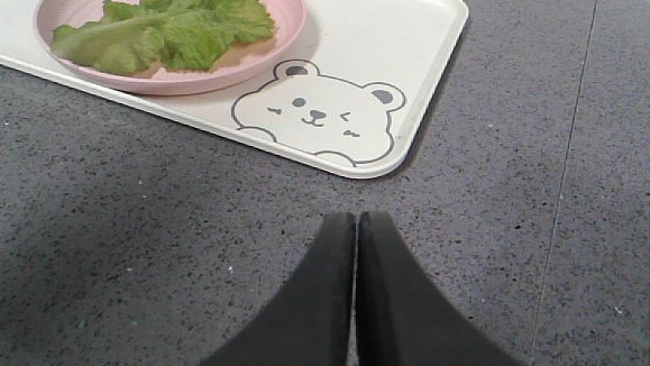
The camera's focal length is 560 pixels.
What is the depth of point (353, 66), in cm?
44.9
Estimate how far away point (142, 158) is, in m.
0.347
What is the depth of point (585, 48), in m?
0.517
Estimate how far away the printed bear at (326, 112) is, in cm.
41.3
